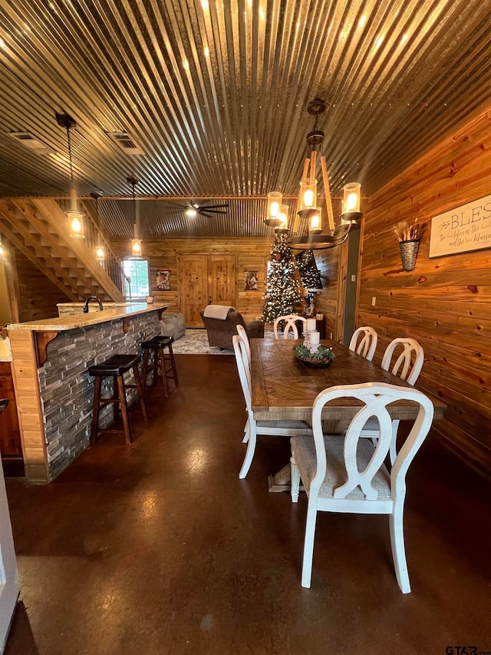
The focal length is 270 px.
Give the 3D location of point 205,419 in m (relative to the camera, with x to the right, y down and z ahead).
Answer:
(-0.42, 0.95, 2.77)

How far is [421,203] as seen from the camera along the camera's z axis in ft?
8.68

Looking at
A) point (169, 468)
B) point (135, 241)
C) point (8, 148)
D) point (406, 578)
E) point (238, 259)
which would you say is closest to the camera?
point (406, 578)

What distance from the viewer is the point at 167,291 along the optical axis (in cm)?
841

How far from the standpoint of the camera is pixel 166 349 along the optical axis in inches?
229

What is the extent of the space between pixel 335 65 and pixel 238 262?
664cm

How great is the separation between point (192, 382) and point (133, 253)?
2.17 meters

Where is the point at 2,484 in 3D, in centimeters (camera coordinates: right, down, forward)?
(-98, 63, 108)

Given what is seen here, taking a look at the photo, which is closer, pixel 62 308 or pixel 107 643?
pixel 107 643

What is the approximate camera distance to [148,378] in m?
3.69

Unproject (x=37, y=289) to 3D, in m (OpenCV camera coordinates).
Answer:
(-5.18, -0.93, 6.65)

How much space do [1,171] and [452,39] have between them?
4482mm

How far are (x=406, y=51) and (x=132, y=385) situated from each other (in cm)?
321

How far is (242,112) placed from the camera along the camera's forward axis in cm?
215

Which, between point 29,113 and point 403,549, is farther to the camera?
point 29,113

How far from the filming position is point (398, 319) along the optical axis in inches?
120

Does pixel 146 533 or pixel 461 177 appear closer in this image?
pixel 146 533

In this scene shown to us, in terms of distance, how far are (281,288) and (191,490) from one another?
201 inches

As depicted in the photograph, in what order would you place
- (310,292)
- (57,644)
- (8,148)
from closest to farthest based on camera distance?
1. (57,644)
2. (8,148)
3. (310,292)

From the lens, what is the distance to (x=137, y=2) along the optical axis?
1.33 metres

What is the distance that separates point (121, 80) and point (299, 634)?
317 centimetres

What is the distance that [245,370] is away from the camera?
1818mm

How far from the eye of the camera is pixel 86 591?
1.20 metres
